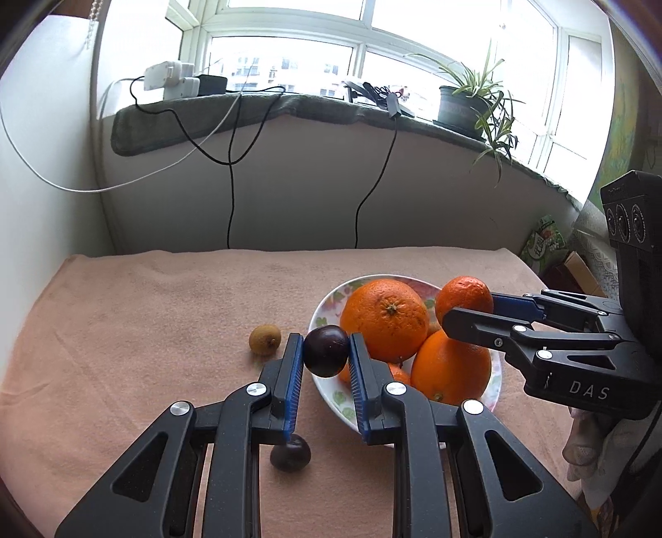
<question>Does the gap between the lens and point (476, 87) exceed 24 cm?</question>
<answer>yes</answer>
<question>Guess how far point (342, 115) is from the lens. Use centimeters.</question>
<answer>I'd estimate 35.3 cm.</answer>
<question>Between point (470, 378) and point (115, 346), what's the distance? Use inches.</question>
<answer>It's about 11.6 in.</answer>
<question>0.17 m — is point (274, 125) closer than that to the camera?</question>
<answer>no</answer>
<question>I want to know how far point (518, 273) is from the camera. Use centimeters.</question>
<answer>About 37.9 cm.</answer>
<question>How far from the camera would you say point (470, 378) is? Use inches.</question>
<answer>It's about 5.5 in away.</answer>
